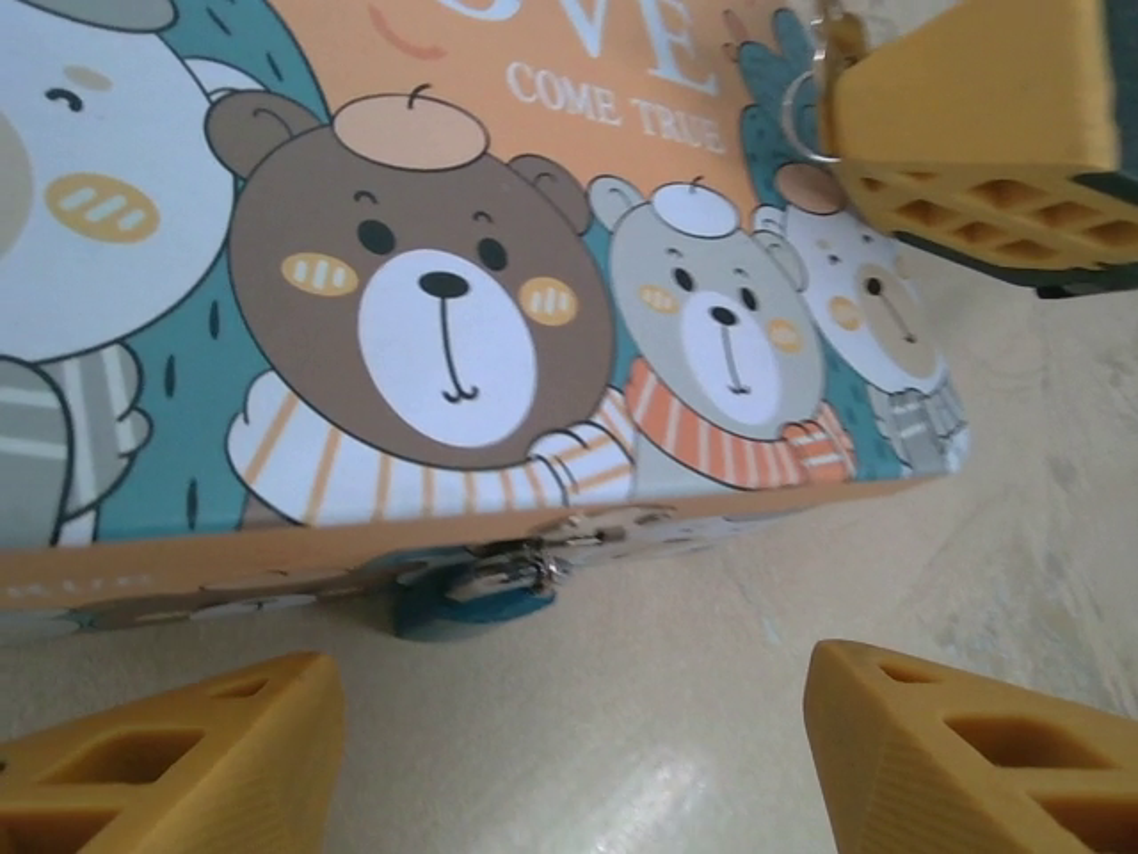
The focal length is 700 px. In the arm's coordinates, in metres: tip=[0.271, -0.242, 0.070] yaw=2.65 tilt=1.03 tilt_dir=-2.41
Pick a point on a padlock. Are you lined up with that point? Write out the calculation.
Padlock: at (466, 600)
Going straight down, the gripper lands at: (428, 709)
Error right in the image ≈ -0.004 m
Error up in the image ≈ 0.015 m
Image right, in the arm's axes = (cos(yaw), sin(yaw)) = (cos(2.65), sin(2.65)) = (-0.882, 0.472)
Image up, in the arm's axes = (-sin(yaw), cos(yaw)) = (-0.472, -0.882)
Move = error right × image right + error up × image up = -0.004 × (-0.882, 0.472) + 0.015 × (-0.472, -0.882) = (-0.004, -0.015) m
New position = tip + move = (0.271, -0.242) + (-0.004, -0.015) = (0.267, -0.257) m
Distance to move = √((-0.004)² + (-0.015)²) = 0.016 m
Lined up (within 0.02 m)? 0.016 < 0.02, so yes
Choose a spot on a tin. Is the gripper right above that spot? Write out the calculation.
Tin: at (585, 265)
Going straight down, the gripper lands at: (428, 709)
Error right in the image ≈ -0.008 m, ignoring height (the point only appears right of the landing spot because of the viewpoint)
Error up in the image ≈ 0.053 m
Image right, in the arm's axes = (cos(yaw), sin(yaw)) = (cos(2.65), sin(2.65)) = (-0.882, 0.472)
Image up, in the arm's axes = (-sin(yaw), cos(yaw)) = (-0.472, -0.882)
Move = error right × image right + error up × image up = -0.008 × (-0.882, 0.472) + 0.053 × (-0.472, -0.882) = (-0.018, -0.051) m
New position = tip + move = (0.271, -0.242) + (-0.018, -0.051) = (0.253, -0.293) m
Distance to move = √((-0.018)² + (-0.051)²) = 0.054 m
Lined up (within 0.02 m)? 0.054 ≥ 0.02, so no
